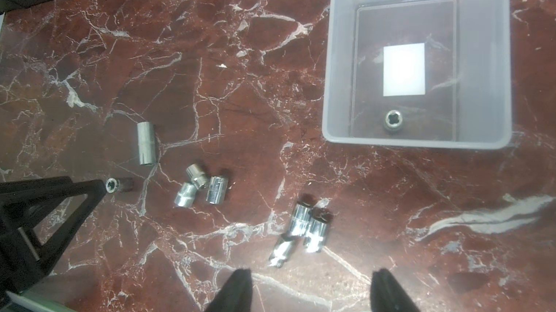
Can you confirm whether the white label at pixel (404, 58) is wider than 7.3 centimeters? Yes or no? Answer: No
Someone wants to drag the white label to the short socket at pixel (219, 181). Do they drag it right or left in the picture? Answer: left
For moving the short socket to the white label, state the direction in the image: up or down. Answer: up
